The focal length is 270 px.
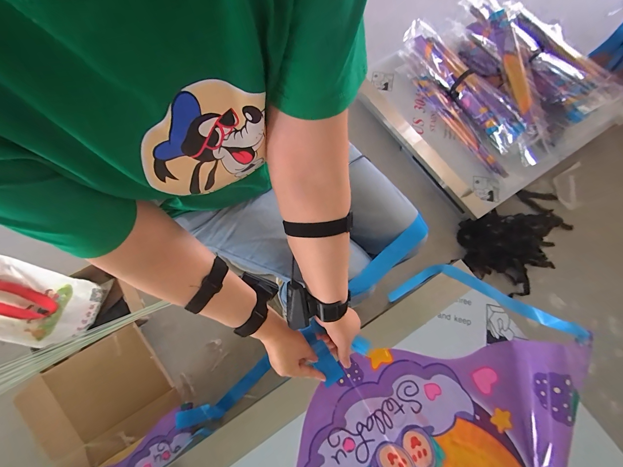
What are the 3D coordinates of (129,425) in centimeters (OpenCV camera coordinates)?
(-56.8, 59.7, 84.0)

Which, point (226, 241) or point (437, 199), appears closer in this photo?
point (226, 241)

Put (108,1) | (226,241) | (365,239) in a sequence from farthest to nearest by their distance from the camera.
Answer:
(365,239), (226,241), (108,1)

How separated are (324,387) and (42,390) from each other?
0.907 m

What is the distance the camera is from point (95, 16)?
14.3 centimetres

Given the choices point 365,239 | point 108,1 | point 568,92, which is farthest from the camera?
point 568,92

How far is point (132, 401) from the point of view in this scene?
87.2cm

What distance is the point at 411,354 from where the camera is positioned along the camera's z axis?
0.497 metres

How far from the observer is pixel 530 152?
949 mm

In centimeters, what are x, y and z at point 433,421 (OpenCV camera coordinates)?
(21.1, 32.4, 46.5)

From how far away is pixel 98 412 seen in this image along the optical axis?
84.1 centimetres

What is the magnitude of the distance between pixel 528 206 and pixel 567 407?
0.841 m

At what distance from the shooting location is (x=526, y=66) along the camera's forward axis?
938 millimetres

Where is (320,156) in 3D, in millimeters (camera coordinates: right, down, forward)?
(9, -79, 279)

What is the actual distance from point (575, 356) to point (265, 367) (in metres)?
0.759

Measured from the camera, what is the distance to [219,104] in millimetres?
228

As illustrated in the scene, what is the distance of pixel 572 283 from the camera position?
0.928 metres

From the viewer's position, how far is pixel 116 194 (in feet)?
0.829

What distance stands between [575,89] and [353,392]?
3.810 feet

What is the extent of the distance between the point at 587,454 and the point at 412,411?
310 millimetres

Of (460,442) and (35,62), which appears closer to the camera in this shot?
(35,62)

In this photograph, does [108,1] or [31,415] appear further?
[31,415]

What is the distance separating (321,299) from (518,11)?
1399 millimetres
